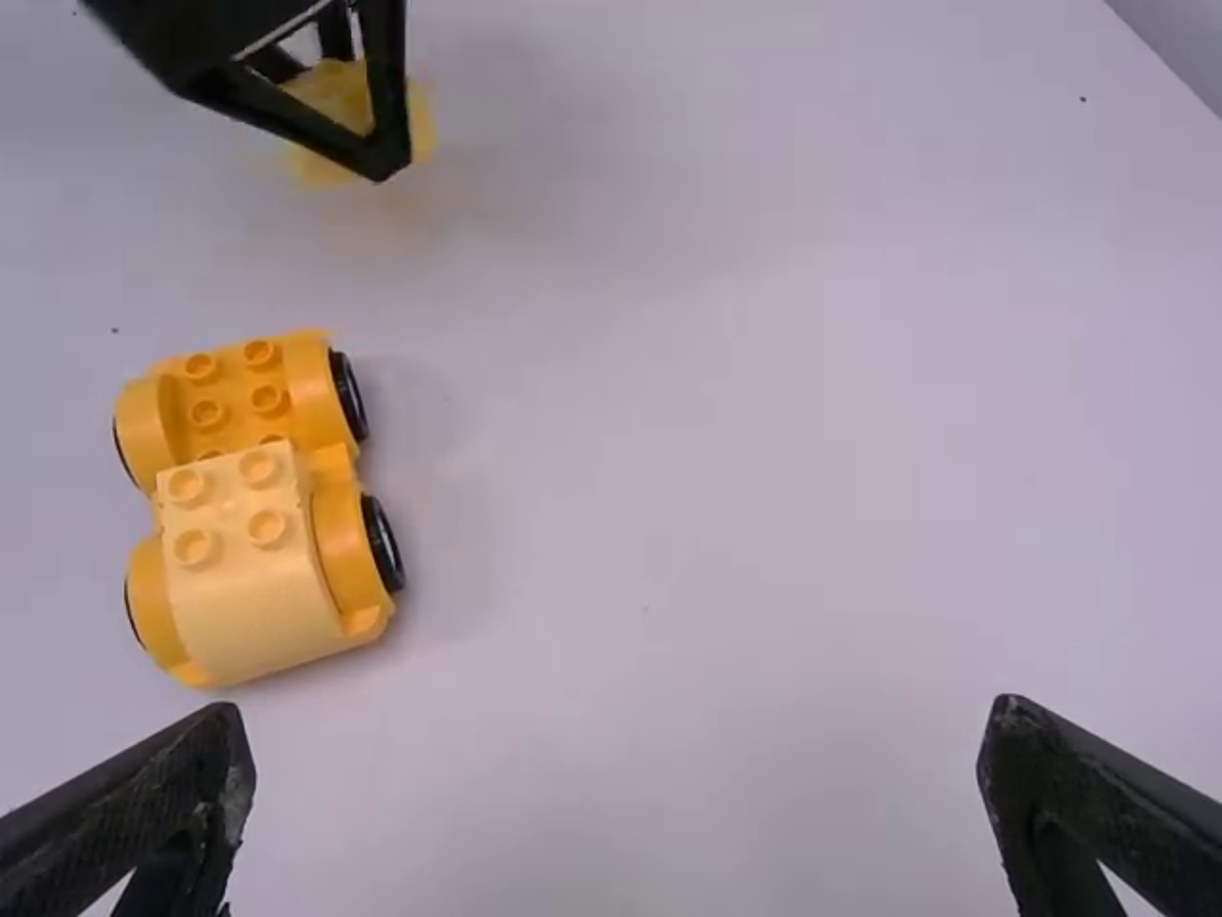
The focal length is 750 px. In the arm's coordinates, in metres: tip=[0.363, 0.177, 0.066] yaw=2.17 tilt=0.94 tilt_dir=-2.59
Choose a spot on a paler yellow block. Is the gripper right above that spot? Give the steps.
Paler yellow block: at (270, 572)
Where the gripper would land: (593, 800)
Gap right in the image ≈ -0.075 m
Gap up in the image ≈ 0.045 m
Image right, in the arm's axes = (cos(yaw), sin(yaw)) = (cos(2.17), sin(2.17)) = (-0.564, 0.826)
Image up, in the arm's axes = (-sin(yaw), cos(yaw)) = (-0.826, -0.564)
Move = gap right × image right + gap up × image up = -0.075 × (-0.564, 0.826) + 0.045 × (-0.826, -0.564) = (0.005, -0.087) m
Target = tip + move = (0.363, 0.177) + (0.005, -0.087) = (0.368, 0.090) m
Distance to move = √(0.005² + (-0.087)²) = 0.087 m
Lined up (within 0.02 m)? 0.087 ≥ 0.02, so no
